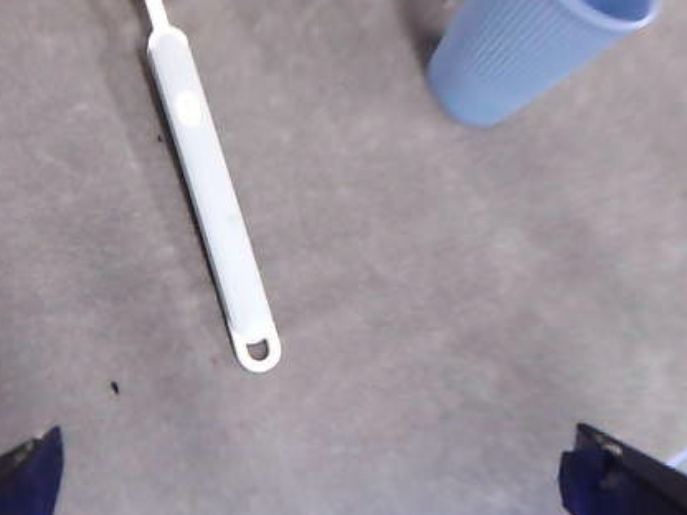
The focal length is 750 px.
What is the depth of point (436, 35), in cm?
46.3
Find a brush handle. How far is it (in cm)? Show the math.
Pixel: (208, 180)
Opposite edges: (163, 25), (264, 370)
Size in the image = √((264 - 163)² + (370 - 25)²) = 359 px
Physical size ≈ 17.0 cm
Distance = focal length × physical size / size in the image = 750 × 17.0 / 359 = 35.5 cm
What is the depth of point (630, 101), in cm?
51.5
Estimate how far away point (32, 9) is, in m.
0.357
